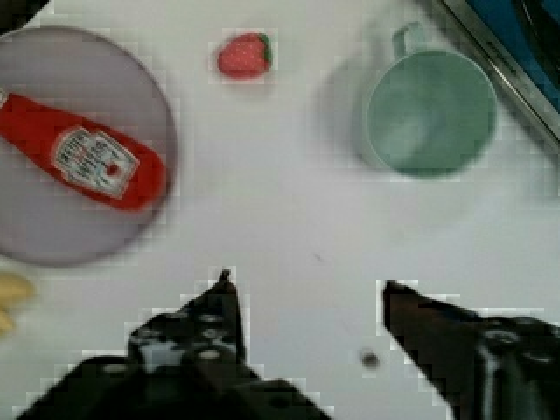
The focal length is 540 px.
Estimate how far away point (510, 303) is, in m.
0.626
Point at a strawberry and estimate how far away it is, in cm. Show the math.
Location: (244, 55)
Edge pixels: (218, 63), (264, 52)
Apparent size = sqrt((264 - 218)^2 + (63 - 52)^2) = 47 px
Actual size: about 5.3 cm
Distance from the camera = focal length * actual size / apparent size = 540 * 5.3 / 47 = 60.9 cm
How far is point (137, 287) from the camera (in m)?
0.632
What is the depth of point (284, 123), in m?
0.631
